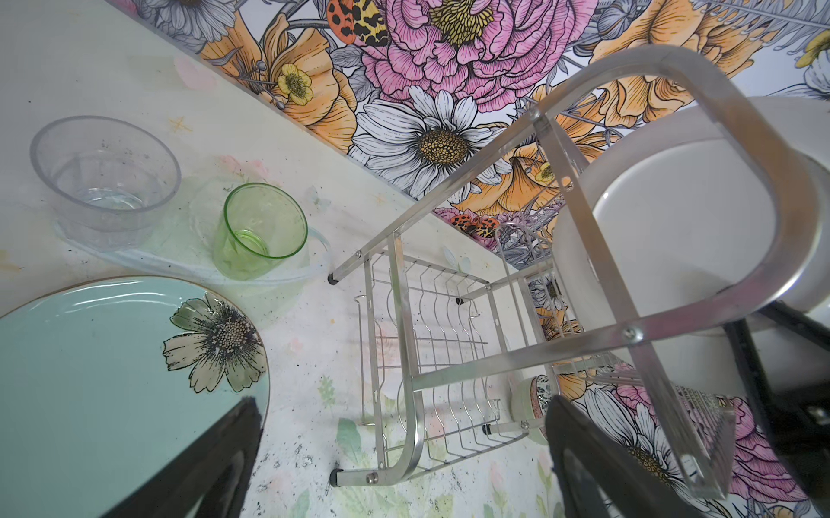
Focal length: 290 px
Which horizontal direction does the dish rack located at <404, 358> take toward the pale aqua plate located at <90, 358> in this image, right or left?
left
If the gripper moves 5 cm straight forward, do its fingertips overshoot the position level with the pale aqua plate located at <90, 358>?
no
